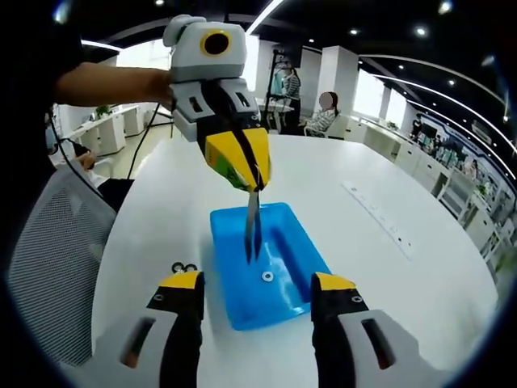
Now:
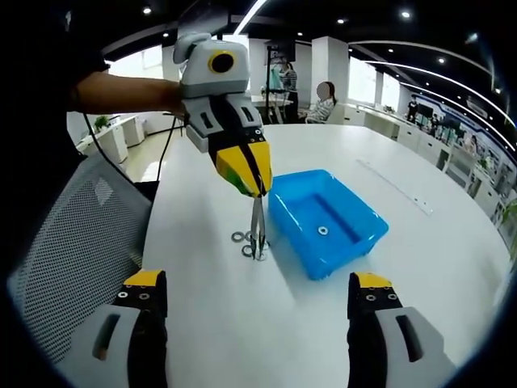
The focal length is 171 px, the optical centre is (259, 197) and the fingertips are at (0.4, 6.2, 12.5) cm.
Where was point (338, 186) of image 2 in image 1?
[296, 225]
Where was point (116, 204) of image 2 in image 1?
[82, 217]
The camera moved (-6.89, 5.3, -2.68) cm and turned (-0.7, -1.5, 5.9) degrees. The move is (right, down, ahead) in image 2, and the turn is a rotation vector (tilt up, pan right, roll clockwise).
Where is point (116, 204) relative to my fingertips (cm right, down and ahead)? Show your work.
Match in image 1: (82, 217)
Lens distortion: too large to triangulate
Depth ≈ 21.5 cm
Right of the camera ≈ -24.3 cm
Down from the camera ≈ 1.2 cm
Offset = (right, down, depth) - fingertips = (-24.3, 1.2, 21.5) - (0.4, 6.2, 12.5) = (-24.7, -5.0, 9.0) cm
Is that point where the fingertips would close? no
